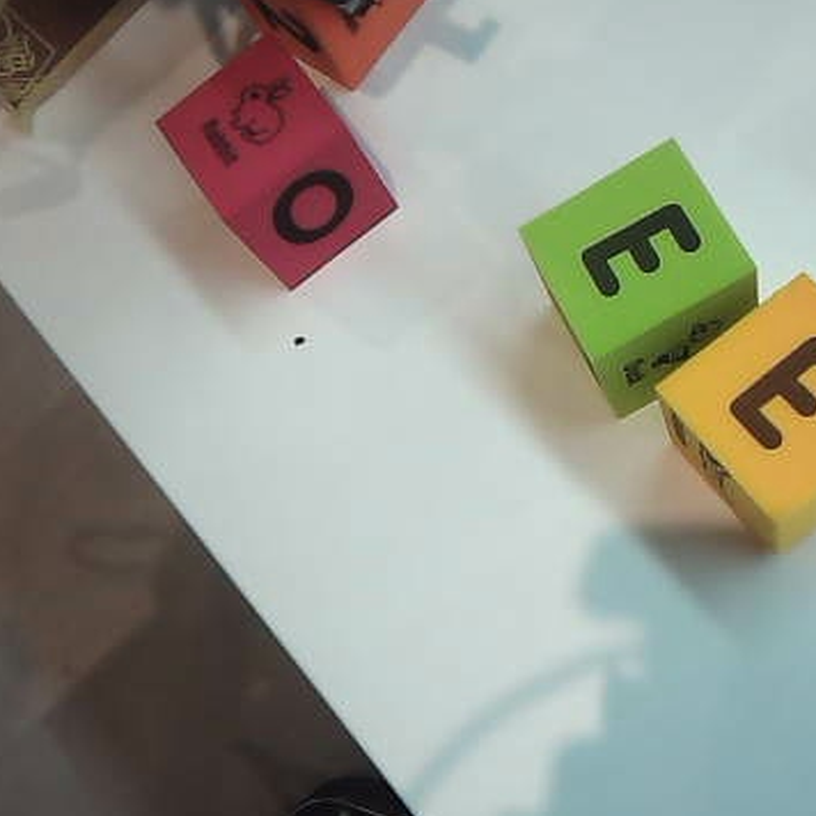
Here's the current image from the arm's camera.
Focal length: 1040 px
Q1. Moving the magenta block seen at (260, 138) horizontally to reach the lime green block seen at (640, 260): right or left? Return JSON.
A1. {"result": "right"}

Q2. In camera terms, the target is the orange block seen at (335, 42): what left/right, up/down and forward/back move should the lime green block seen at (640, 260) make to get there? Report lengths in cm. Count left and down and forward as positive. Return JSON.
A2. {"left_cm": 9.6, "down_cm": -9.5, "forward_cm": 8.0}

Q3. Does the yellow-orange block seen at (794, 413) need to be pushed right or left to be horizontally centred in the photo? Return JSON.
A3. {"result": "left"}

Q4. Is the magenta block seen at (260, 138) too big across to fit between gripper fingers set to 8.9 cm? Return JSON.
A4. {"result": false}

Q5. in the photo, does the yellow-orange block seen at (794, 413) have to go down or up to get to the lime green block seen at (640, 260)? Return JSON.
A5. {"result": "up"}

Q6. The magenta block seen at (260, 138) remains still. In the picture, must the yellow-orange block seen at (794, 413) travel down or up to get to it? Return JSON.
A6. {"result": "up"}

